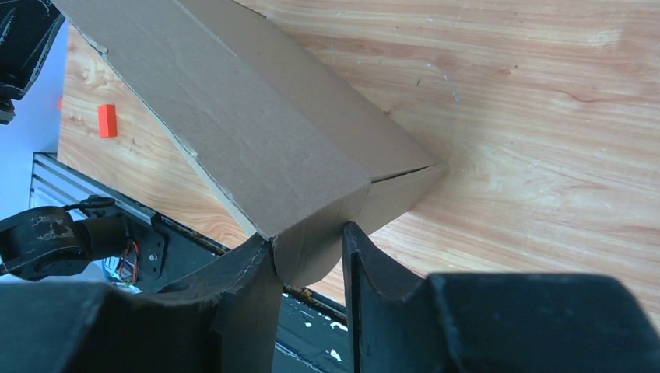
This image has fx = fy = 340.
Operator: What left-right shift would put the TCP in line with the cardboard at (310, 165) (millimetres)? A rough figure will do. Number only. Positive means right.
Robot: -1
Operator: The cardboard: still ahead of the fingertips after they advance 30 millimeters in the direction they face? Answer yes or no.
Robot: No
